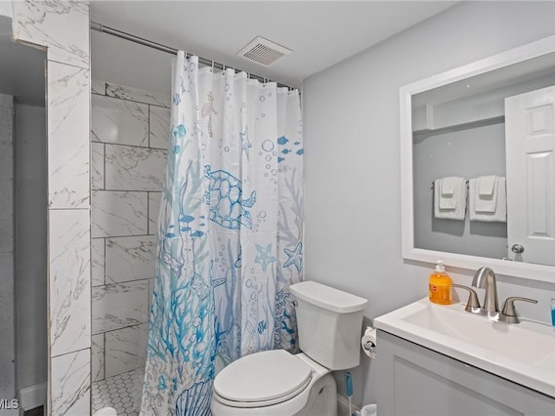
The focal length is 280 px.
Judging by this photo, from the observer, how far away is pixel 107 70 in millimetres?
1900

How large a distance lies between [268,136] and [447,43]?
1.06 metres

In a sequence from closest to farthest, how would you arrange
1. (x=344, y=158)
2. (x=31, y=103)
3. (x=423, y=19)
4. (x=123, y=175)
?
(x=31, y=103) < (x=423, y=19) < (x=344, y=158) < (x=123, y=175)

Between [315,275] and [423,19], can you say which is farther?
[315,275]

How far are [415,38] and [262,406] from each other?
1948 millimetres

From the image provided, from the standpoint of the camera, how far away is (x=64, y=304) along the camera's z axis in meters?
1.16

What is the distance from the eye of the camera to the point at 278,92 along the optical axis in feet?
6.68

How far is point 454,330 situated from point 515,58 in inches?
44.8

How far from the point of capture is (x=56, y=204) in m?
1.16

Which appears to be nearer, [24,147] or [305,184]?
[24,147]

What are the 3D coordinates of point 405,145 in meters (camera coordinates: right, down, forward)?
(0.67, -0.33, 1.53)

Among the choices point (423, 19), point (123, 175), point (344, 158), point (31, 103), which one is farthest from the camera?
point (123, 175)

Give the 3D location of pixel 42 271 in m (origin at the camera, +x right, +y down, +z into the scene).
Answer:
(-1.04, 0.28, 1.20)

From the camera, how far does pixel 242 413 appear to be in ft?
4.10

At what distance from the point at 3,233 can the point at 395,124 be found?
82.7 inches

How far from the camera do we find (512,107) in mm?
1218

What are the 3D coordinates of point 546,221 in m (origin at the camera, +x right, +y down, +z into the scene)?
(1.02, 0.05, 1.13)

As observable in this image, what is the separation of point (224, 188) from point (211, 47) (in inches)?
32.7

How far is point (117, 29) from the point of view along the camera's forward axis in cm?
145

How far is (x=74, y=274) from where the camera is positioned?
1.19 m

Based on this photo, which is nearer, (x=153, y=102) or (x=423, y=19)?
(x=423, y=19)

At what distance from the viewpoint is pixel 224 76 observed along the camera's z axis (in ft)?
5.75

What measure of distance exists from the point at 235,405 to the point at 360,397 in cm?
87
